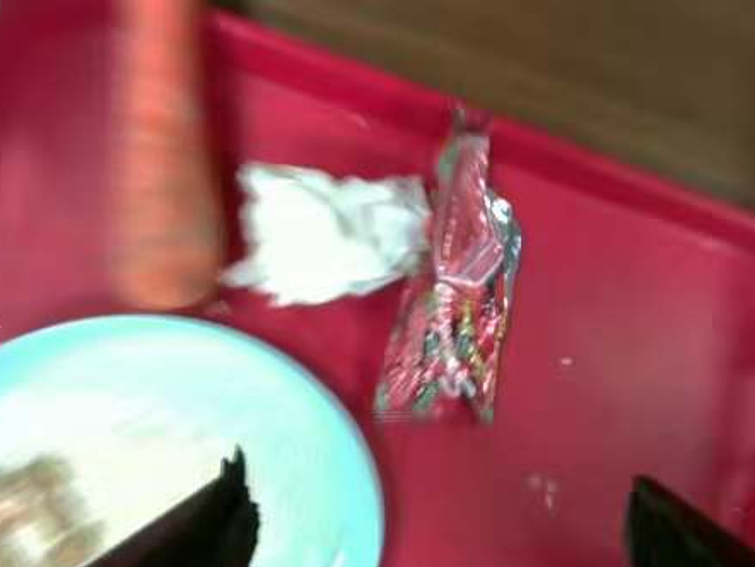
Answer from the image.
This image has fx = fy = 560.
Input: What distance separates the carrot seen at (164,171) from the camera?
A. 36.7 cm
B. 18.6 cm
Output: B
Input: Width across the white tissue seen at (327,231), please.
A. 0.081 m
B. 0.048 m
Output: B
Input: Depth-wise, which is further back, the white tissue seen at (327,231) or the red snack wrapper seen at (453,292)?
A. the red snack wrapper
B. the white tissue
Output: A
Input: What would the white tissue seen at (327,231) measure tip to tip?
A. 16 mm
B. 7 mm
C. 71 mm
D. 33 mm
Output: C
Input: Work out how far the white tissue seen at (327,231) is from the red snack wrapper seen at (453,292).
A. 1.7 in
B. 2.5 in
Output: B
